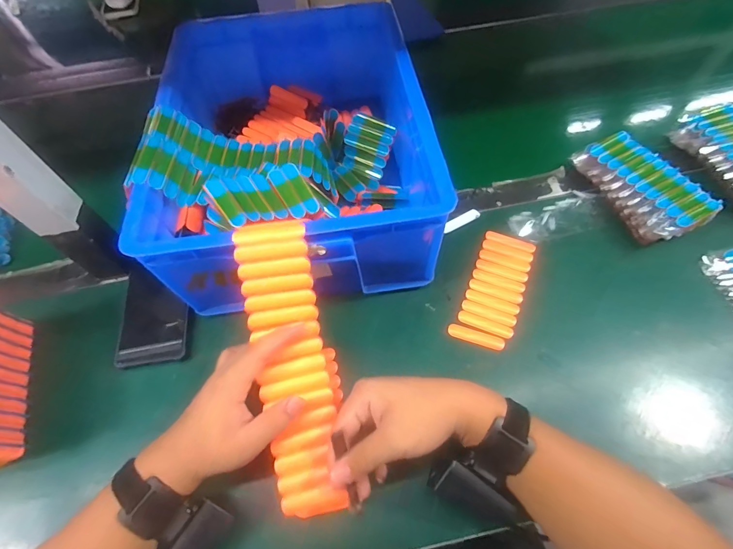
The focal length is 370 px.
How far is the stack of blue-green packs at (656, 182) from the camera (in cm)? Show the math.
Opposite edges: (586, 146), (694, 229)
True size ≈ 18.1 cm
Size in the image = √((694 − 586)² + (229 − 146)²) = 136 px
Distance = focal length × true size / size in the image = 370 × 18.1 / 136 = 49.2 cm
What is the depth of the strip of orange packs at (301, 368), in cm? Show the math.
Opposite edges: (268, 222), (324, 514)
True size ≈ 26.7 cm
Size in the image = √((324 − 268)² + (514 − 222)²) = 297 px
Distance = focal length × true size / size in the image = 370 × 26.7 / 297 = 33.3 cm
